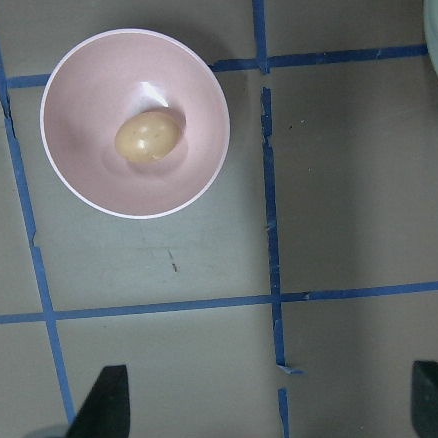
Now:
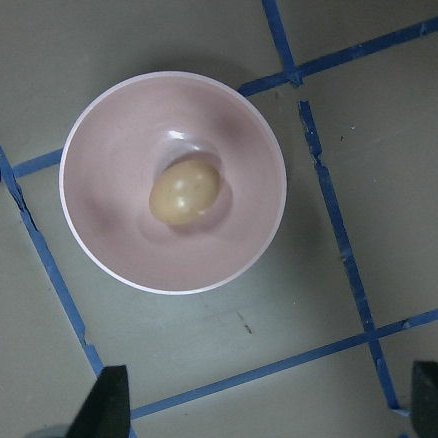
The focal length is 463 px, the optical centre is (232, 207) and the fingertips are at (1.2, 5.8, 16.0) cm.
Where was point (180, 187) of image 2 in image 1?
[144, 132]
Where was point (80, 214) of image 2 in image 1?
[54, 132]
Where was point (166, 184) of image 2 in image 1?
[133, 126]
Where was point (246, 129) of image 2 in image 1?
[208, 98]
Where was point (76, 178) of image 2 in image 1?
[57, 101]
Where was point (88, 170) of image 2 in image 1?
[69, 97]
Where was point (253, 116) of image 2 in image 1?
[215, 89]
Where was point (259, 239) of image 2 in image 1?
[197, 188]
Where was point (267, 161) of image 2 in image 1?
[218, 128]
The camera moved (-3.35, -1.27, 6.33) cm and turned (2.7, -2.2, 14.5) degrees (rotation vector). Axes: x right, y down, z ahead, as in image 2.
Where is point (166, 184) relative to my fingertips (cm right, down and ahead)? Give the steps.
In image 1: (133, 126)
Lens distortion: small
Without the rotation = (133, 126) rotated by (-2.7, 2.2, -14.5) degrees = (138, 173)
Disparity in x = 138 - 166 = -28 px
Pixels from centre = 138 - 232 = -94 px
Depth = (focal length · move right - pixels from centre · move ahead) / disparity = (463 · (-3.35) - (-94) · 6.33) / (-28) = (-1551.05 - (-595.02)) / (-28) = -956.03 / (-28) = 34.1 cm
Right of the camera = (x - centre x) · depth / focal length = (166 - 232) · 34.1 / 463 = -4.9 cm
Down from the camera = (y - centre y) · depth / focal length = (184 - 207) · 34.1 / 463 = -1.7 cm
Offset = (right, down, depth) - fingertips = (-4.9, -1.7, 34.1) - (1.2, 5.8, 16.0) = (-6.1, -7.5, 18.1) cm
Between the fingers? no
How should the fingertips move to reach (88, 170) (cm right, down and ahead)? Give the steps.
In image 1: (69, 97)
Lens distortion: small
Without the rotation = (69, 97) rotated by (-2.7, 2.2, -14.5) degrees = (71, 162)
Disparity in x = 71 - 88 = -17 px
Pixels from centre = 71 - 232 = -161 px
Depth = (focal length · move right - pixels from centre · move ahead) / disparity = (463 · (-3.35) - (-161) · 6.33) / (-17) = (-1551.05 - (-1019.13)) / (-17) = -531.92 / (-17) = 31.3 cm
Right of the camera = (x - centre x) · depth / focal length = (88 - 232) · 31.3 / 463 = -9.7 cm
Down from the camera = (y - centre y) · depth / focal length = (170 - 207) · 31.3 / 463 = -2.5 cm
Offset = (right, down, depth) - fingertips = (-9.7, -2.5, 31.3) - (1.2, 5.8, 16.0) = (-10.9, -8.3, 15.3) cm
Between the fingers? no
